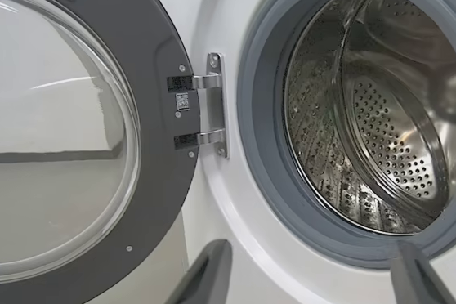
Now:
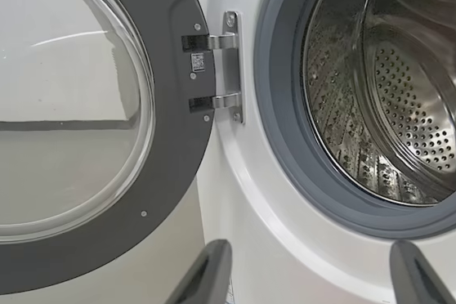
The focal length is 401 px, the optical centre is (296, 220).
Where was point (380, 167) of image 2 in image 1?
[362, 196]
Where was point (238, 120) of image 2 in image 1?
[222, 155]
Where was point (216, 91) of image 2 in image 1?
[201, 128]
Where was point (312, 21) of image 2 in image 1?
[292, 61]
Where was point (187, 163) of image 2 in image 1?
[173, 197]
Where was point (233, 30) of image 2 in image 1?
[216, 70]
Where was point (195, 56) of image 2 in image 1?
[180, 96]
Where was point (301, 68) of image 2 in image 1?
[283, 104]
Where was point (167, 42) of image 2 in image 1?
[152, 84]
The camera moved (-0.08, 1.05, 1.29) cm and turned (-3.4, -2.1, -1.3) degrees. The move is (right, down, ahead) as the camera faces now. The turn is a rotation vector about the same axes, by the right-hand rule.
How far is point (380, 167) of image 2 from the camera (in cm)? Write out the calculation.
In image 1: (362, 196)
Lens distortion: small
Without the rotation = (362, 196) rotated by (3.4, 2.1, 1.3) degrees = (378, 173)
Disparity in y = 173 - 167 = 6 px, too small to triangulate
Depth by eye ≈ 78.2 cm
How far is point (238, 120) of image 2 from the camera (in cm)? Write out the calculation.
In image 1: (222, 155)
Lens distortion: small
Without the rotation = (222, 155) rotated by (3.4, 2.1, 1.3) degrees = (238, 129)
Disparity in y = 129 - 120 = 9 px, too small to triangulate
Depth by eye ≈ 56.6 cm
